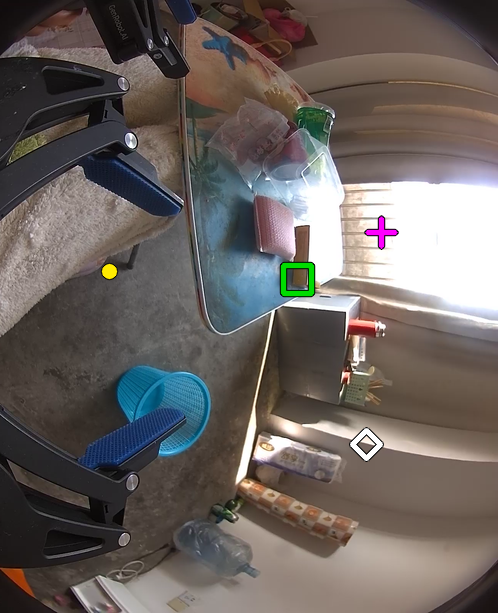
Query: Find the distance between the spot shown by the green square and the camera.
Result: Looks like 42.2cm.
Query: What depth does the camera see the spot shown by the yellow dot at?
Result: Its depth is about 57.1cm.
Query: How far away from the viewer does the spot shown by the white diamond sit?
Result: The camera is 98.4cm from the spot shown by the white diamond.
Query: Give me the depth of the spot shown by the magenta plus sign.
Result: Its depth is about 117.5cm.
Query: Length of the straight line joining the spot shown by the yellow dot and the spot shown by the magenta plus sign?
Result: Estimated: 138.3cm.
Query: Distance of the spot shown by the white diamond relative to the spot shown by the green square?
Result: About 108.2cm, straight-line.
